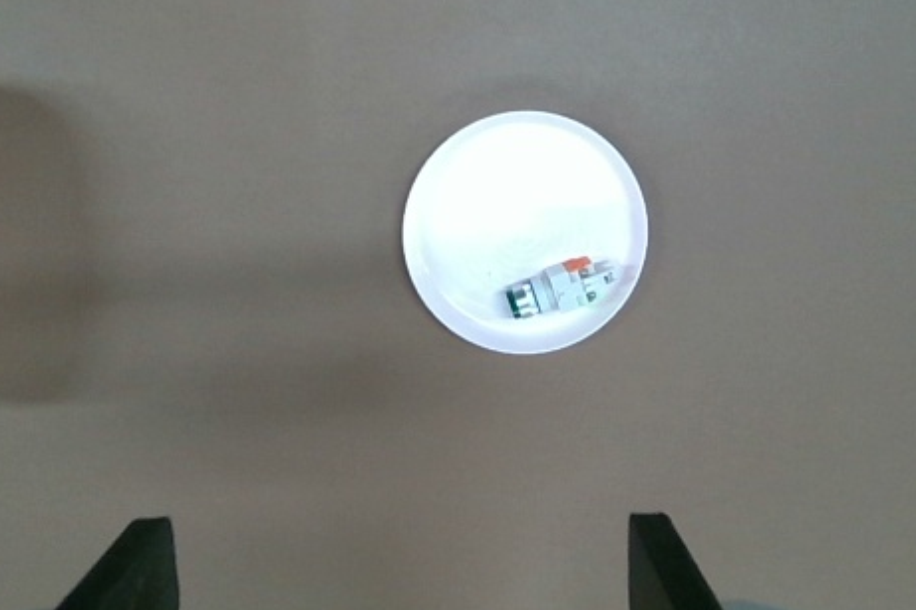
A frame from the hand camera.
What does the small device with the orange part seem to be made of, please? It seems to be made mostly of plastic, with a shiny metallic-looking end.
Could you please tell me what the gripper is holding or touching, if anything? The gripper isn't holding or touching anything.
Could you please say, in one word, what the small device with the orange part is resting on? Plate
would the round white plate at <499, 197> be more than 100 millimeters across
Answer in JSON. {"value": true}
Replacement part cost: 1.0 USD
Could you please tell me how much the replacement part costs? 1.0 USD
